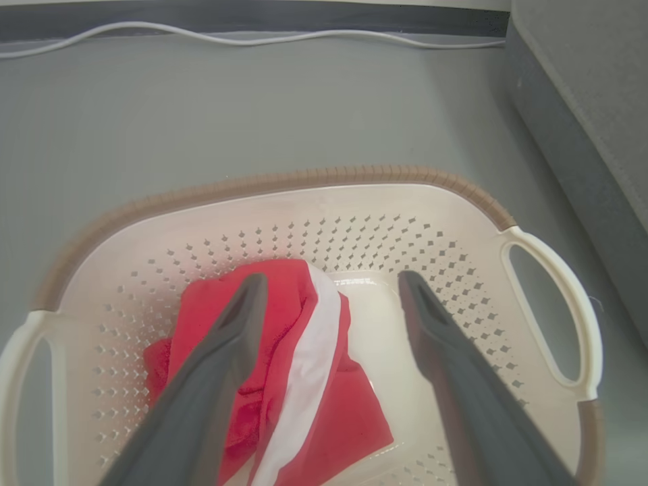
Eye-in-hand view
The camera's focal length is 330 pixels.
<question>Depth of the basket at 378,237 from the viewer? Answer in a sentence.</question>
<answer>The distance from the camera to the basket at 378,237 is 0.296 metres.</answer>
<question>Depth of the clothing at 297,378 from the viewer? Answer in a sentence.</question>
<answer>The distance from the camera to the clothing at 297,378 is 0.251 metres.</answer>
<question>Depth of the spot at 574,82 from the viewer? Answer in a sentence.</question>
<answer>The distance from the camera to the spot at 574,82 is 0.338 metres.</answer>
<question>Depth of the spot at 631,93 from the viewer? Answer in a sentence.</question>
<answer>The distance from the camera to the spot at 631,93 is 0.285 metres.</answer>
